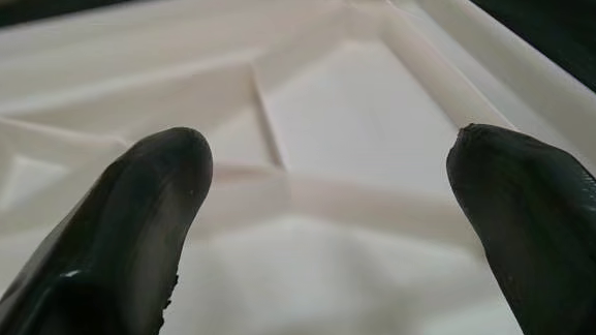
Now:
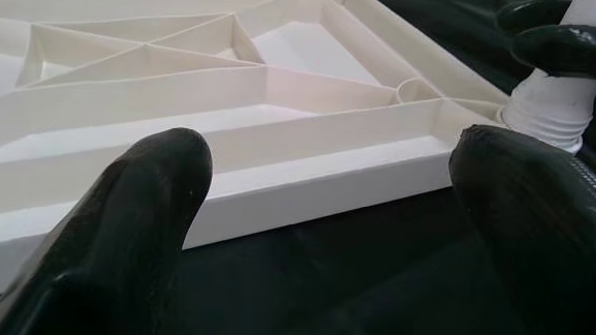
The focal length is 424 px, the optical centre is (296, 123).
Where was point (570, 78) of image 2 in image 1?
out of view
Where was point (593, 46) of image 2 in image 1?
out of view
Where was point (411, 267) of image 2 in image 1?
out of view
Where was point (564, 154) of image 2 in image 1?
on the gripper
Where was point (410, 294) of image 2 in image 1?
out of view
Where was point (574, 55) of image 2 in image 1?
out of view
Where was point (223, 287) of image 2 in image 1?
out of view
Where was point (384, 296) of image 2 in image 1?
out of view
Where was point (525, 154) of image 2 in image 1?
on the gripper
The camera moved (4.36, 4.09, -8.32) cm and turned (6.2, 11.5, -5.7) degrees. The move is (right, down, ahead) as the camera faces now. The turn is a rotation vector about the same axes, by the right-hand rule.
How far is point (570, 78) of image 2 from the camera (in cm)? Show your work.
In image 1: out of view, so can't triangulate
Estimated depth ~ 26.0 cm
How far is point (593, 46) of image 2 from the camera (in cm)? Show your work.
In image 1: out of view, so can't triangulate
Estimated depth ~ 23.6 cm
